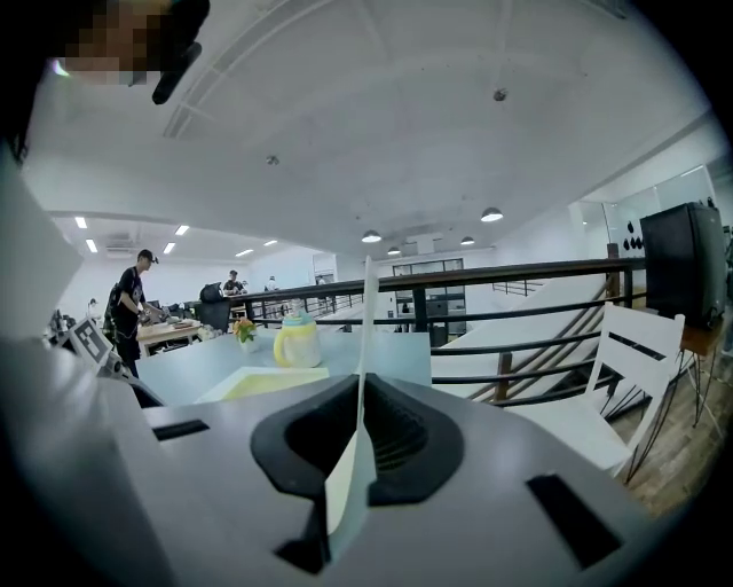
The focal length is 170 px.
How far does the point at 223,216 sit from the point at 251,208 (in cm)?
54.4

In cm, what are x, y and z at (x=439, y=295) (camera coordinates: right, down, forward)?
(312.5, 19.6, 708.1)

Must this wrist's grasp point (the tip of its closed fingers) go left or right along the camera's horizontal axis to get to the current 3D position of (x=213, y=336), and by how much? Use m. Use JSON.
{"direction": "left", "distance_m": 1.183}

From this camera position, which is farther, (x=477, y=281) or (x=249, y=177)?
(x=249, y=177)

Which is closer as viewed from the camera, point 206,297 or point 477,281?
point 477,281

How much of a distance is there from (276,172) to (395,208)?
3.282 meters

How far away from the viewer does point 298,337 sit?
18.98 inches

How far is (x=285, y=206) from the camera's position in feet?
10.735

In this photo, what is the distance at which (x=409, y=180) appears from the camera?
3.622 m

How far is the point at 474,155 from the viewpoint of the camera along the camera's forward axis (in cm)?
252.9

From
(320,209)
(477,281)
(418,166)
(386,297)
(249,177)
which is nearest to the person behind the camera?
(477,281)

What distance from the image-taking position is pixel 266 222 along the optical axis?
300.8 centimetres

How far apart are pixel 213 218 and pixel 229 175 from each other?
0.769 m

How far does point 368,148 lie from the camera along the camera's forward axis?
270.7cm

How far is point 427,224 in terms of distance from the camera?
5.271 m

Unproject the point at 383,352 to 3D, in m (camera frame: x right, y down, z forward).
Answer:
(0.060, 0.220, 0.594)

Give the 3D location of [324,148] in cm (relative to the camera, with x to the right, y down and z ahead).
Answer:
(-75.5, -258.5, 258.0)

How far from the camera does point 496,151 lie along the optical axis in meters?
2.289

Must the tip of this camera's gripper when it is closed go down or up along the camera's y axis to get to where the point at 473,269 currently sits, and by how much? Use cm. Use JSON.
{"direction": "up", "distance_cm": 15.1}

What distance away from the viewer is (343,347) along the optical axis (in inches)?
25.96

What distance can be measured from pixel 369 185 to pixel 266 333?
4.064 m

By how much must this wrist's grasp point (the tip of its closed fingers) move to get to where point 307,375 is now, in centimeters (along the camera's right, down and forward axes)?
(-13.3, 14.9, 27.0)

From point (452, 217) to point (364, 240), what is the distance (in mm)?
2737

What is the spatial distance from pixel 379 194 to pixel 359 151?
4.881 feet

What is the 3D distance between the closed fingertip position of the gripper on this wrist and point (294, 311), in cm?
47.7

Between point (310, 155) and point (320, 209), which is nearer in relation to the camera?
point (310, 155)

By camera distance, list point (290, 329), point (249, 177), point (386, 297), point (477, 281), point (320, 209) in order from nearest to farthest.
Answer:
point (290, 329) → point (477, 281) → point (249, 177) → point (320, 209) → point (386, 297)
